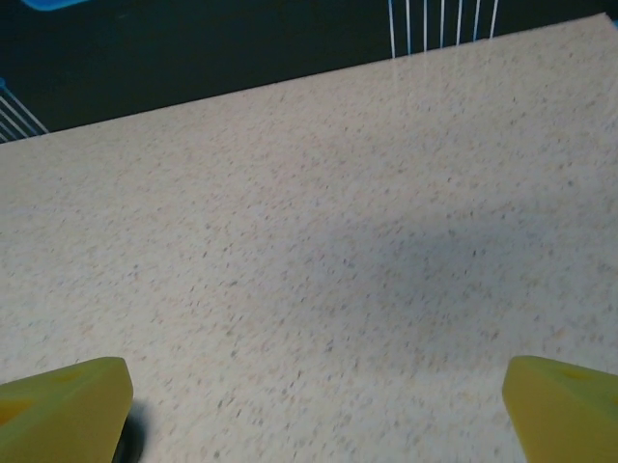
Check: the point at (x=575, y=267) nearer than 20 centimeters to camera? Reply YES or NO. NO
the camera and the point at (x=182, y=290) more than 50 centimeters apart? Reply YES or NO. NO
With the point at (x=249, y=205) as zero, what's the depth of the point at (x=117, y=81)? 11.3 centimeters
the depth at the point at (x=478, y=96)? 38.2 centimeters
